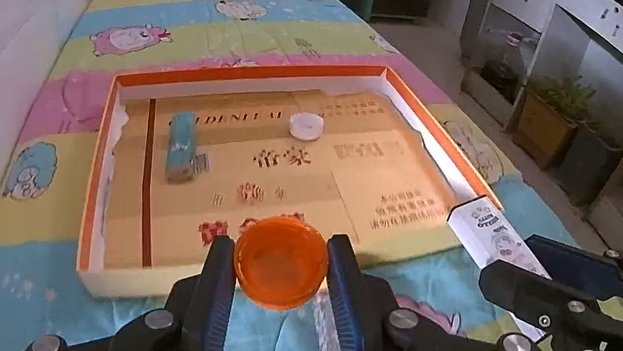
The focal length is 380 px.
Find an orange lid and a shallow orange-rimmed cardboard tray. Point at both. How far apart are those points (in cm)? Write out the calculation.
Orange lid: at (281, 262), depth ≈ 12.4 cm
Shallow orange-rimmed cardboard tray: at (101, 149), depth ≈ 28.1 cm
Gap across the image ≈ 14.9 cm
Depth gap = 28.1 − 12.4 = 15.7 cm
Straight-line distance = √(gap across the image² + depth gap²) = √(14.9² + 15.7²) = 21.6 cm
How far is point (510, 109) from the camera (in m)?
1.336
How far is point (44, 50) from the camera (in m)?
0.426
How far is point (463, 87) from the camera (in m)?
1.599
